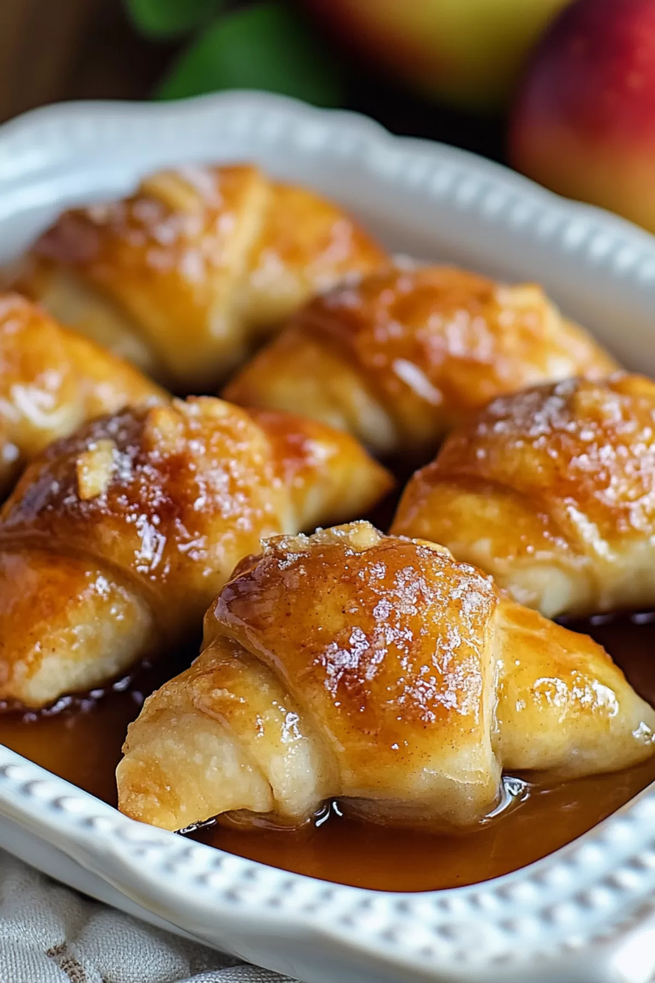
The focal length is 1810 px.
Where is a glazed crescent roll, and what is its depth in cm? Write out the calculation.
Pixel: (415, 355)
Endpoints: (227, 388), (583, 331)
Apparent size = √((583 − 227)² + (388 − 331)²) = 361 px
Actual size ≈ 9.0 cm
Distance = focal length × actual size / apparent size = 1810 × 9.0 / 361 = 45.1 cm
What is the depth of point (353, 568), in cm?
36.3
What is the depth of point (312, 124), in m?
0.54
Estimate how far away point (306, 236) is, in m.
0.49
